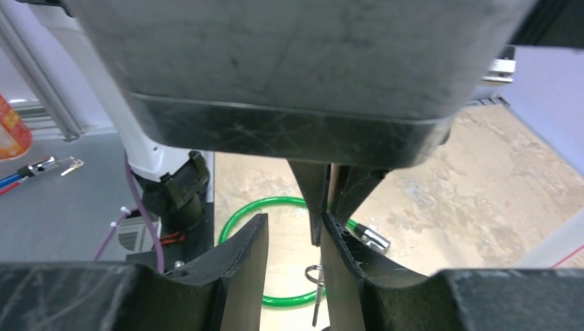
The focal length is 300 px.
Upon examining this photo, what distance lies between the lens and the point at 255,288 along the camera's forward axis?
9.5 cm

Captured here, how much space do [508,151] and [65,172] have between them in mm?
885

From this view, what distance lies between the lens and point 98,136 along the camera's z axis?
63.2cm

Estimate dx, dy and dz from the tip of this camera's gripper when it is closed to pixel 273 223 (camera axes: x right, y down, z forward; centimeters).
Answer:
(-3.8, 6.3, 34.8)

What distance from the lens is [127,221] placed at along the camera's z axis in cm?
48.9

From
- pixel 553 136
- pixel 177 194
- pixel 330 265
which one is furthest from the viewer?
pixel 553 136

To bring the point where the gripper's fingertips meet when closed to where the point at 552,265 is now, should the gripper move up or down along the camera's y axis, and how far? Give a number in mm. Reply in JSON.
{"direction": "down", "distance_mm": 69}

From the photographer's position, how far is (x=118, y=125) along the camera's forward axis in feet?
1.060

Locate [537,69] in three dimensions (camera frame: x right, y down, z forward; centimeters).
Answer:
(55.0, -22.8, 67.7)

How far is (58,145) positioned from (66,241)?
0.259 meters

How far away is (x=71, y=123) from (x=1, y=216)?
21.8 cm

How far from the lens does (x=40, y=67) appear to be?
541 mm

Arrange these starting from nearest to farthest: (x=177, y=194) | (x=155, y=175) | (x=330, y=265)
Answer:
(x=330, y=265)
(x=155, y=175)
(x=177, y=194)

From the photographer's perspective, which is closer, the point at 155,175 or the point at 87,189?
the point at 155,175

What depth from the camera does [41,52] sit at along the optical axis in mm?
530

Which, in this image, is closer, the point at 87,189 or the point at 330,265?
the point at 330,265

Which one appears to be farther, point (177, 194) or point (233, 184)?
point (233, 184)

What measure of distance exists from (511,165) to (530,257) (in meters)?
0.352

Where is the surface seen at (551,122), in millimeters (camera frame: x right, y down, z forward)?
(567, -105, 657)

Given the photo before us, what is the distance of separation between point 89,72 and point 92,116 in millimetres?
438

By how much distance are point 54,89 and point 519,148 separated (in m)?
0.948

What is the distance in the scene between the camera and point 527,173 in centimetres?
57.9

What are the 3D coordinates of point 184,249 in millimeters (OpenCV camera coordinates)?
(-173, 122, 455)

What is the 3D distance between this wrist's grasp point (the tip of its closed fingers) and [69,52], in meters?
0.266

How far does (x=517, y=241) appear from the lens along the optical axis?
0.476 meters

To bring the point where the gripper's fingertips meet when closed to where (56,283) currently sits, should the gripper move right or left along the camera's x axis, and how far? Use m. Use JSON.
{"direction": "left", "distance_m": 0.024}

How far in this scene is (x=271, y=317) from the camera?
0.396 meters
